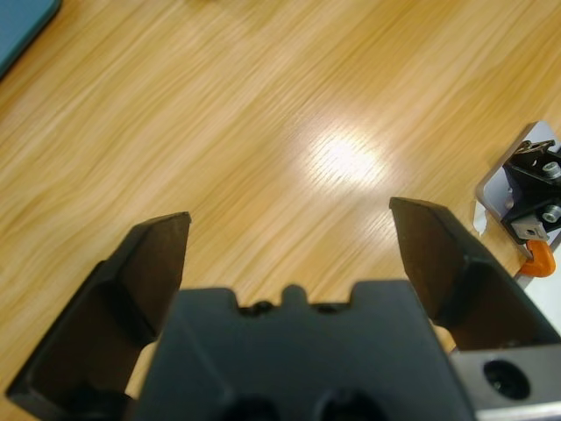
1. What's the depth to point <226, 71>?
8.6 inches.
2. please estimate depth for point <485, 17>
It's roughly 10.0 inches from the lens.
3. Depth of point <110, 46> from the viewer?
Approximately 7.9 inches.
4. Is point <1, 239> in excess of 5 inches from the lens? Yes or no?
Yes
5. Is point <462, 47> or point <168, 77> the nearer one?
Point <168, 77> is closer.
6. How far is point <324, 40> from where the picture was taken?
Its depth is about 9.0 inches.
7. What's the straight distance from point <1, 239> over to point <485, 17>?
19.1 inches or so.
